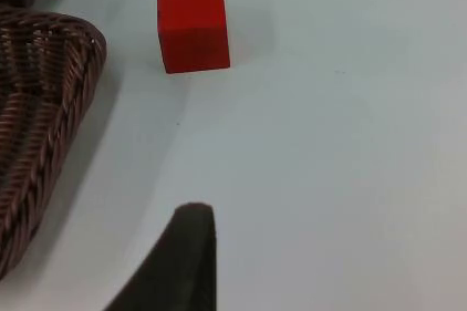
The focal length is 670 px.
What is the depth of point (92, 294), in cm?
39.4
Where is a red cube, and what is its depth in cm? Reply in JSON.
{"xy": [193, 23], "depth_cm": 46.4}
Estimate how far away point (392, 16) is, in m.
0.524
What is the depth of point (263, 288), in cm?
39.1
